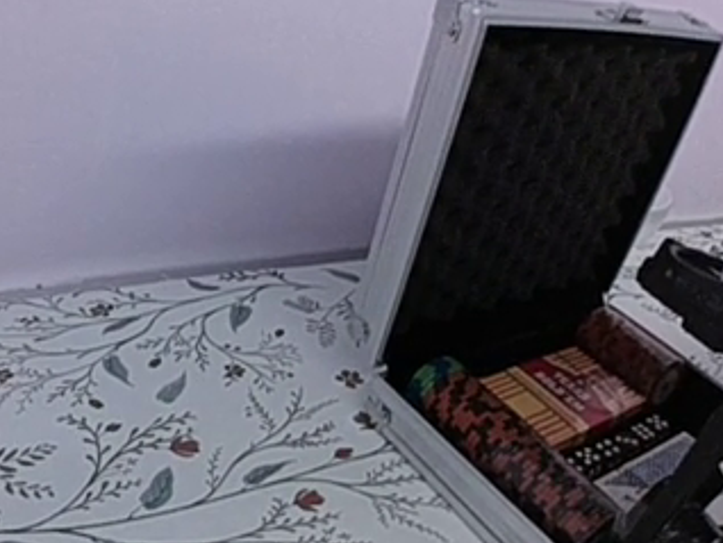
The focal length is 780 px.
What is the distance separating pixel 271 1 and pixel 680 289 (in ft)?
1.147

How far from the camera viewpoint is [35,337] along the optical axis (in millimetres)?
465

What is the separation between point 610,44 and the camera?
37.2 cm

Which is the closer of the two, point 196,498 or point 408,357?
point 196,498

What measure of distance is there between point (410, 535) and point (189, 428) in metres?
0.135

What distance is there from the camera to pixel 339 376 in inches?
18.65

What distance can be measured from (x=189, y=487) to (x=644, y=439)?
25.6 centimetres

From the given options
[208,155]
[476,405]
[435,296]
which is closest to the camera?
[476,405]

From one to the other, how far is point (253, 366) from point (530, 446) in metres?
0.183

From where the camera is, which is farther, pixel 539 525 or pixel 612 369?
pixel 612 369

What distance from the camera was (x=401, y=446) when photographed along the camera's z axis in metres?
0.413

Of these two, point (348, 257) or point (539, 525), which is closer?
point (539, 525)

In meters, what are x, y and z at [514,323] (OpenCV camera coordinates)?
(0.096, 0.032, 0.480)

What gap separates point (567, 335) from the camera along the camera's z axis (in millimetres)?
492

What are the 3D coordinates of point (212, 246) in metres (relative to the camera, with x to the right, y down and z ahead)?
(-0.115, -0.020, 0.590)

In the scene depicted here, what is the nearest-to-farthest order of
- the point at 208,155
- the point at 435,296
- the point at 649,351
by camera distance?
1. the point at 435,296
2. the point at 649,351
3. the point at 208,155

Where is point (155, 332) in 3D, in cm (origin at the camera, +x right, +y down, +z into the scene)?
(-13.2, 3.9, 48.6)

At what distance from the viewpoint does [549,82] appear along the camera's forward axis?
36.7 centimetres

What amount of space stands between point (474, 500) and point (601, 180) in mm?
208

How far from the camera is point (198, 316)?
0.510 m

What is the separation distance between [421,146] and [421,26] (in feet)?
0.843

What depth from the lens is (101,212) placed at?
53.7 cm

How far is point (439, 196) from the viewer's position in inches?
14.59
